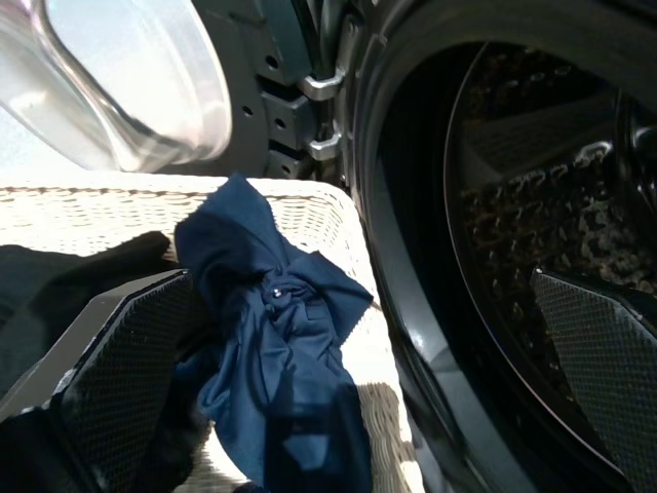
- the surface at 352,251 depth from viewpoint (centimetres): 36.1
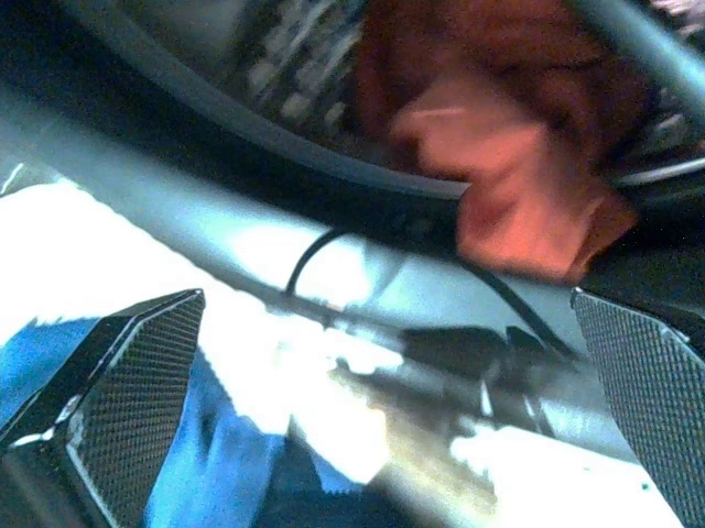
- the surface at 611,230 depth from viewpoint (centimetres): 15.8
